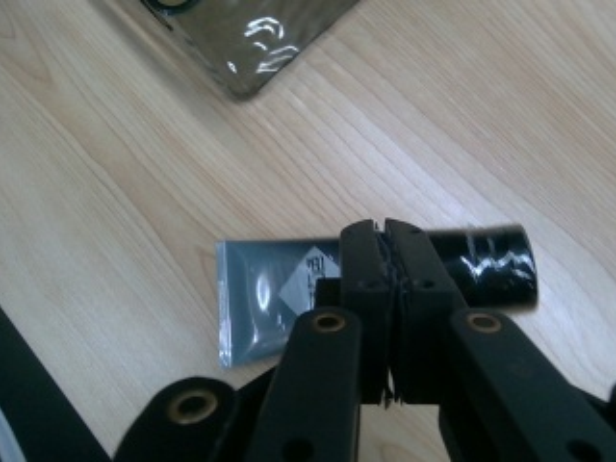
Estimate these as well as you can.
the tube seen at (268, 289) / the surface at (580, 112) distance = 17.6 cm.
nearer of the surface at (27, 389) and the tube seen at (268, 289) = The tube seen at (268, 289).
the surface at (45, 318) vs the surface at (580, 112) farther = The surface at (45, 318).
